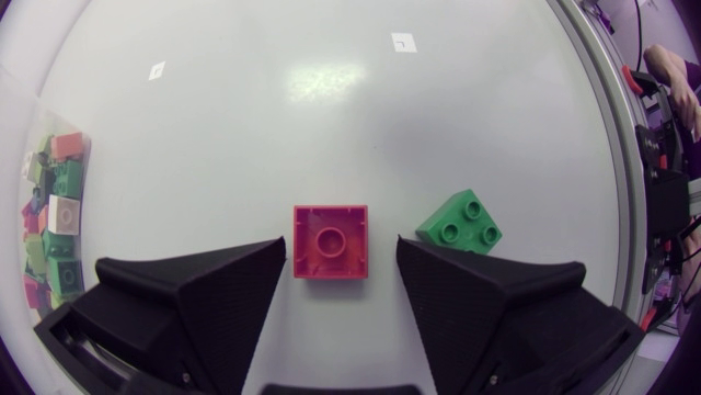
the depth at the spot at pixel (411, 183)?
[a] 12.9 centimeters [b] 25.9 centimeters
a
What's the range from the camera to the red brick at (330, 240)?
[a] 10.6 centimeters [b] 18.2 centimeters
a
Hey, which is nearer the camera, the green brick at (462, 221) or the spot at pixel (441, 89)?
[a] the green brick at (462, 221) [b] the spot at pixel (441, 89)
a
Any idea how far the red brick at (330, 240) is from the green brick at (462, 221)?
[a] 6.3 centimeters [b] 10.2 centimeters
a
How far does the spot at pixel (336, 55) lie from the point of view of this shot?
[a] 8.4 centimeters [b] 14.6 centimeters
b
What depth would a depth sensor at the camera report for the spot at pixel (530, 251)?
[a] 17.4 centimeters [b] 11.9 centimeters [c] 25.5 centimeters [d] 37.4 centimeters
b
